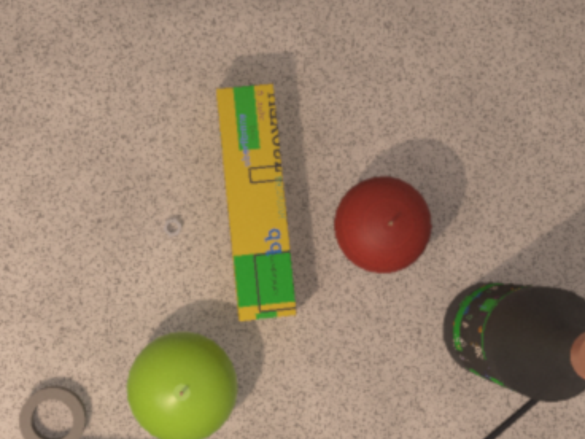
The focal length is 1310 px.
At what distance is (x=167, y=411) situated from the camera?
3.138ft

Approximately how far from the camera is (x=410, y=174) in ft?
3.445

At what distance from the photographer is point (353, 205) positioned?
3.238 feet

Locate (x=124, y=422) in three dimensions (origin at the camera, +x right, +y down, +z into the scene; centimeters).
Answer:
(-13.1, 15.9, 102.9)

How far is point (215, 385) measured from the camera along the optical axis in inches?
37.93

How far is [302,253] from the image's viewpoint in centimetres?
104.2

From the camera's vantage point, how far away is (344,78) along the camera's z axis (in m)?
1.049

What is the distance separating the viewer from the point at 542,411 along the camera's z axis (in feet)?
3.451

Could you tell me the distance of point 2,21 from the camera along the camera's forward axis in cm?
103.1

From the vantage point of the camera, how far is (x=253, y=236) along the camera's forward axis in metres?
1.001
